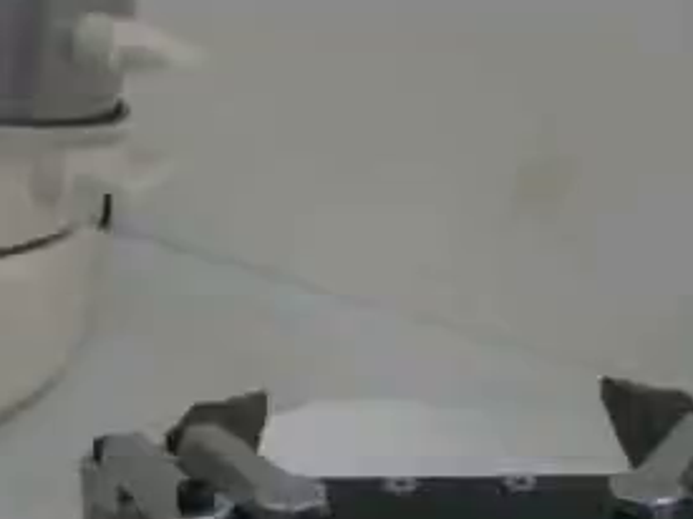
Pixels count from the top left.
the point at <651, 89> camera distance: 24.4 in
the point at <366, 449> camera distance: 16.8 in
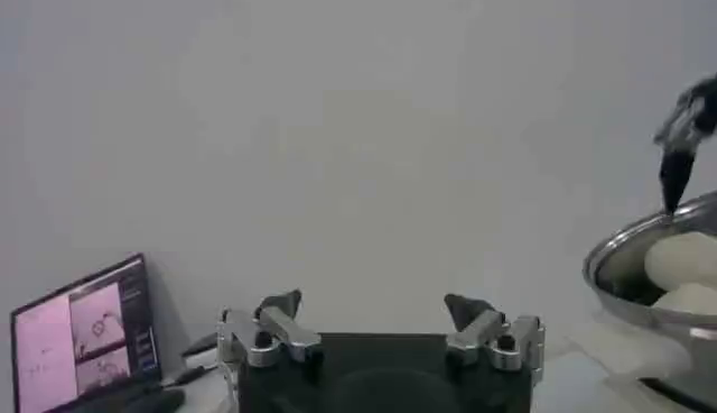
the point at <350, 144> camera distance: 26.3 in
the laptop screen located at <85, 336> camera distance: 30.4 in
